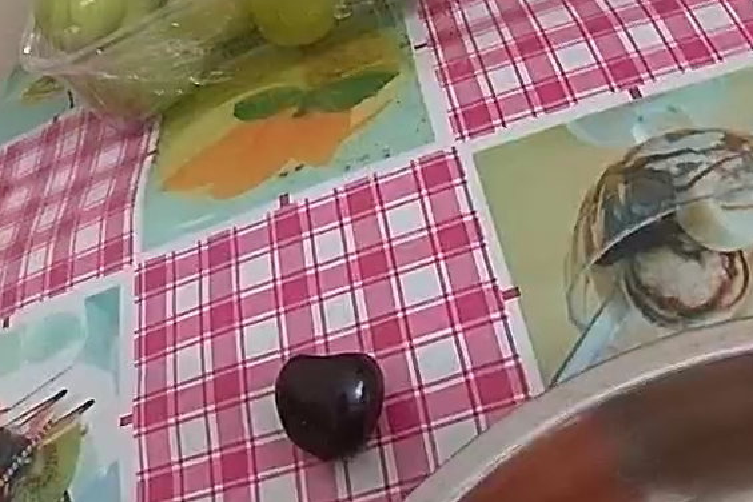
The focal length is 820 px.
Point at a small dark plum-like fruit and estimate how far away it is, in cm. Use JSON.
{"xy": [325, 391], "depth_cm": 20.6}
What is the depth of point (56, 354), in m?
0.266
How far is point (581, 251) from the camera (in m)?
0.236
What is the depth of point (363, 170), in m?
0.272
